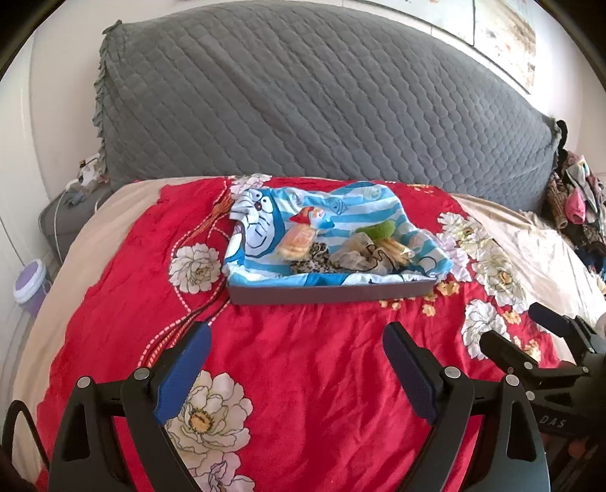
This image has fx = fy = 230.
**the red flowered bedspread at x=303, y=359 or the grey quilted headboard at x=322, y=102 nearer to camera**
the red flowered bedspread

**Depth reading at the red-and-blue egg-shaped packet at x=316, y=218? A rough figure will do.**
approximately 384 mm

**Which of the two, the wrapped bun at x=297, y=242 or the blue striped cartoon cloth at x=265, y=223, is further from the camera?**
the blue striped cartoon cloth

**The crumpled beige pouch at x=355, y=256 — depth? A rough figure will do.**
approximately 322 mm

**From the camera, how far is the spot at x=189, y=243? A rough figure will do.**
approximately 359 mm

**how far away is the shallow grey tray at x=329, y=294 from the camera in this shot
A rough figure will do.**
approximately 303 mm

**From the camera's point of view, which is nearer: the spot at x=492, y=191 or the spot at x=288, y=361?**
the spot at x=288, y=361

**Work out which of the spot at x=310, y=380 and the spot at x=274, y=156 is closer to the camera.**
the spot at x=310, y=380

